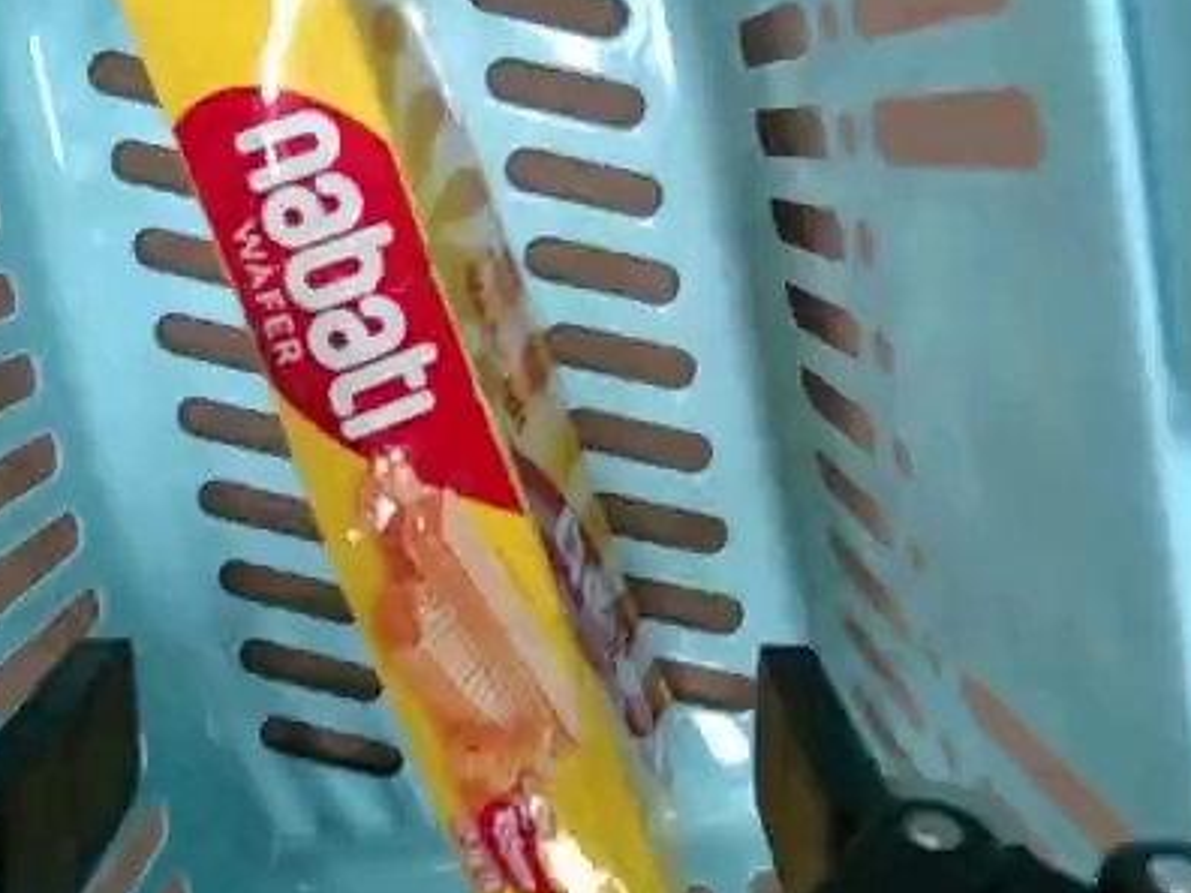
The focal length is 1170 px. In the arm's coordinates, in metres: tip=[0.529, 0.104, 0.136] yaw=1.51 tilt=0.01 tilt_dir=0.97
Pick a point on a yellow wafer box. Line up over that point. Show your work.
Yellow wafer box: pixel (386, 551)
Where the gripper would land: (465, 558)
Offset right in the image ≈ -0.013 m
Offset up in the image ≈ 0.002 m
Image right, in the arm's axes = (cos(yaw), sin(yaw)) = (cos(1.51), sin(1.51)) = (0.061, 0.998)
Image up, in the arm's axes = (-sin(yaw), cos(yaw)) = (-0.998, 0.061)
Move = offset right × image right + offset up × image up = -0.013 × (0.061, 0.998) + 0.002 × (-0.998, 0.061) = (-0.003, -0.013) m
New position = tip + move = (0.529, 0.104) + (-0.003, -0.013) = (0.526, 0.091) m
Distance to move = √((-0.003)² + (-0.013)²) = 0.013 m
Lined up before moving (within 0.02 m)? 0.013 < 0.02, so yes
